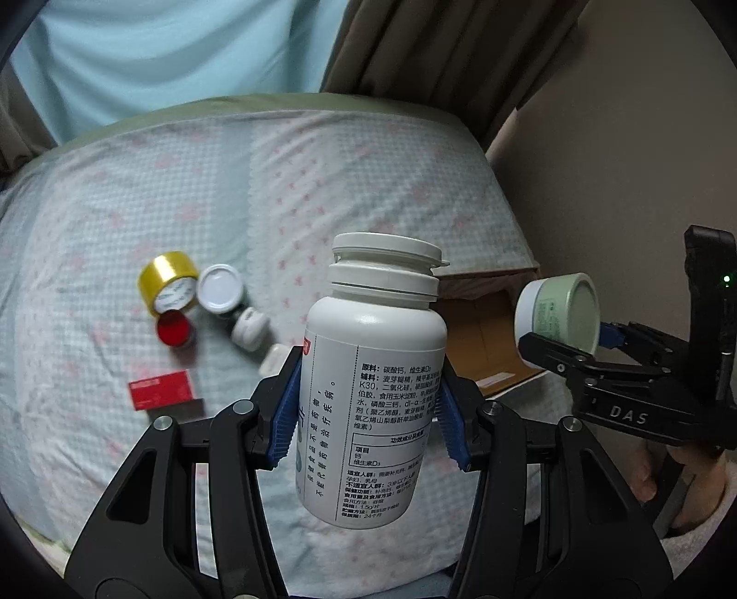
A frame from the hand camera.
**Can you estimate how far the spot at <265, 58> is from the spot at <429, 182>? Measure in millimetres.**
The distance is about 634 millimetres.

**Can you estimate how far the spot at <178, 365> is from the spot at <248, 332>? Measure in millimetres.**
The distance is about 129 millimetres.

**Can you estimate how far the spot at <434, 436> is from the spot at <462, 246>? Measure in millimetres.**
The distance is about 347 millimetres.

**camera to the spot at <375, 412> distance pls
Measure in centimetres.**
The depth is 8.1 centimetres.

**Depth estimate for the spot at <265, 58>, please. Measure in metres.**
Maybe 0.601 metres.

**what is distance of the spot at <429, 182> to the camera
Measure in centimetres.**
Roughly 56.3 centimetres from the viewpoint.

